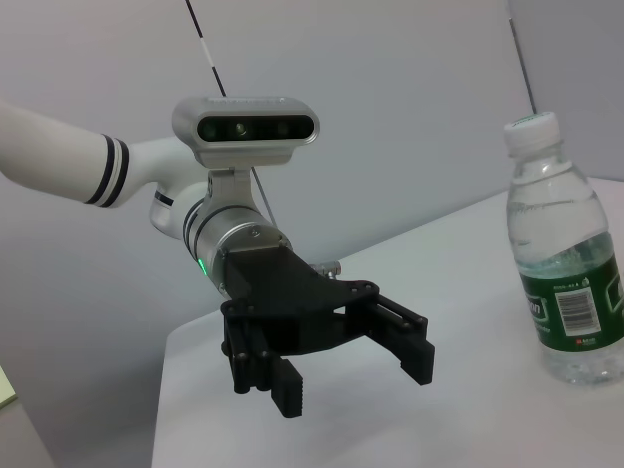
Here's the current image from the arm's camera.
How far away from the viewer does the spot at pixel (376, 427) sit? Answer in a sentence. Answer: It's 0.445 meters away.
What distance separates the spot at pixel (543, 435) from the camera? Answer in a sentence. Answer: The camera is 0.375 meters from the spot at pixel (543, 435).
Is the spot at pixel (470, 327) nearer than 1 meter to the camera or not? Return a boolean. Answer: True
